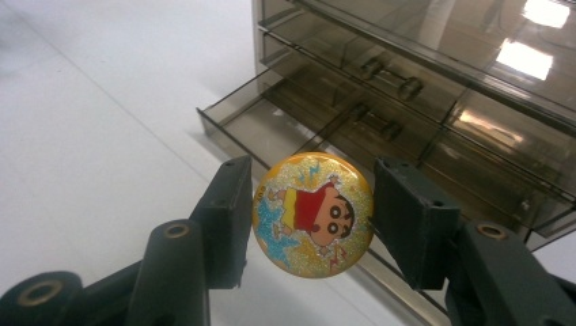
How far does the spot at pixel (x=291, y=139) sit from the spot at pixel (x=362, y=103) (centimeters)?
7.1 cm.
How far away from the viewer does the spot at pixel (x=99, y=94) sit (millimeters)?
275 mm.
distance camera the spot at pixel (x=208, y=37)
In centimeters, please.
33.4 cm.
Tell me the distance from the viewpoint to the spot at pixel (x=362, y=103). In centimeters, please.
19.7 cm.
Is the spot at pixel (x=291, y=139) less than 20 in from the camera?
Yes.
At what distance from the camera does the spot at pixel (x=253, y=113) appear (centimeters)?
26.2 cm.
